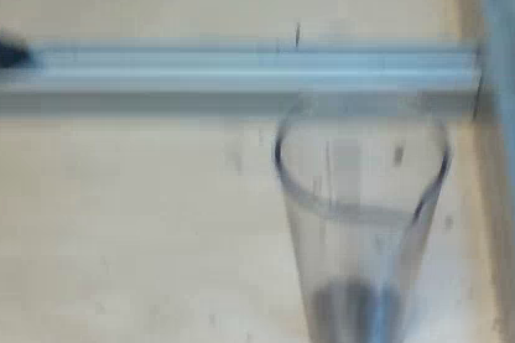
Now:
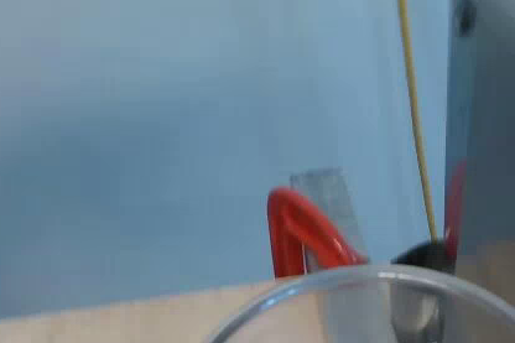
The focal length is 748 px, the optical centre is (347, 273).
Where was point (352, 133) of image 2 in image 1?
out of view
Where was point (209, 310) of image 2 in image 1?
out of view
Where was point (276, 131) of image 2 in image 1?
out of view
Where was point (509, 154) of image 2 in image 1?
out of view
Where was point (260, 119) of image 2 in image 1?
out of view
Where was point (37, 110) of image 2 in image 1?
out of view
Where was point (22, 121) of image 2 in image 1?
out of view
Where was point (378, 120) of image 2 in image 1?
out of view
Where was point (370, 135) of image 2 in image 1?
out of view
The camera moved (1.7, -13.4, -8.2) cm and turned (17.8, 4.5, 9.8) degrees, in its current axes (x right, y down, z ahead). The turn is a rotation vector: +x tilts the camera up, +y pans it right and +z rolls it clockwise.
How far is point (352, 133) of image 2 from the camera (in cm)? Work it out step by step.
Match in image 1: out of view, so can't triangulate
Depth by eye ≈ 114.9 cm
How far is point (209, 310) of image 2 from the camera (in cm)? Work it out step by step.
Match in image 1: out of view, so can't triangulate
Depth by eye ≈ 64.6 cm
